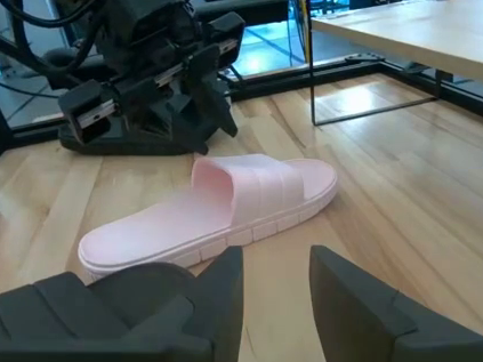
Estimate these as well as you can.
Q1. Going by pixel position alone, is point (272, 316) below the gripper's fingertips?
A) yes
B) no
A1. A) yes

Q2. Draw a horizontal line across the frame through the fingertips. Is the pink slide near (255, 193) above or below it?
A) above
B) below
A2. A) above

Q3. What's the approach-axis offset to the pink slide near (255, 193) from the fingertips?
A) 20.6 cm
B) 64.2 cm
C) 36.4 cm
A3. A) 20.6 cm

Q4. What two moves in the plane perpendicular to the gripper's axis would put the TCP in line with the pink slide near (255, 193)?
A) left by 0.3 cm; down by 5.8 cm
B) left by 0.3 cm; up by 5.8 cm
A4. A) left by 0.3 cm; down by 5.8 cm

